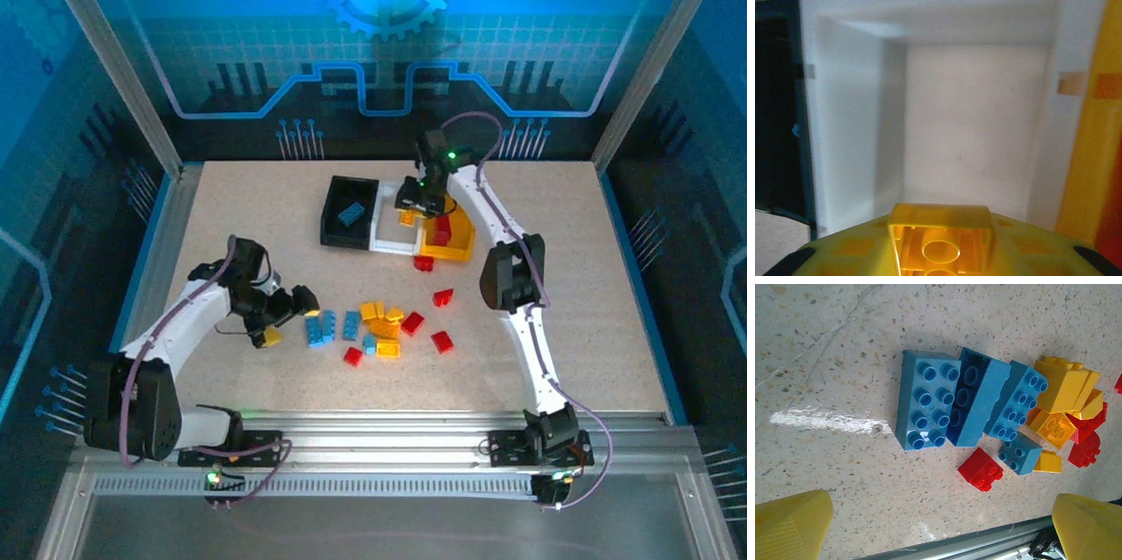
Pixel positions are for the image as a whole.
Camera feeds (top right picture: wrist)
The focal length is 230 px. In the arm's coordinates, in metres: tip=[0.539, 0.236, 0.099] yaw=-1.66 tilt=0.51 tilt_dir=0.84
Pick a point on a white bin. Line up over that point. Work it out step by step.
White bin: at (979, 115)
Going straight down, the gripper lands at: (942, 223)
Gap right in the image ≈ -0.005 m (as if seen from straight overhead; perspective puts the point's pixel right of the landing spot)
Gap up in the image ≈ 0.041 m
Image right, in the arm's axes = (cos(yaw), sin(yaw)) = (cos(-1.66), sin(-1.66)) = (-0.089, -0.996)
Image up, in the arm's axes = (-sin(yaw), cos(yaw)) = (0.996, -0.089)
Move = gap right · image right + gap up · image up = -0.005 · (-0.089, -0.996) + 0.041 · (0.996, -0.089) = (0.041, 0.001) m
Target = tip + move = (0.539, 0.236) + (0.041, 0.001) = (0.580, 0.237) m
Distance to move = √(0.041² + 0.001²) = 0.041 m
Already lined up (within 0.02 m)? 0.041 ≥ 0.02, so no
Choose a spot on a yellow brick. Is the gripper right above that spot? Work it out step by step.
Yellow brick: at (940, 242)
Going straight down, the gripper lands at: (942, 223)
Gap right in the image ≈ 0.006 m
Gap up in the image ≈ 0.004 m
Image right, in the arm's axes = (cos(yaw), sin(yaw)) = (cos(-1.66), sin(-1.66)) = (-0.089, -0.996)
Image up, in the arm's axes = (-sin(yaw), cos(yaw)) = (0.996, -0.089)
Move = gap right · image right + gap up · image up = 0.006 · (-0.089, -0.996) + 0.004 · (0.996, -0.089) = (0.003, -0.006) m
Target = tip + move = (0.539, 0.236) + (0.003, -0.006) = (0.542, 0.230) m
Distance to move = √(0.003² + (-0.006)²) = 0.007 m
Lined up (within 0.02 m)? 0.007 < 0.02, so yes
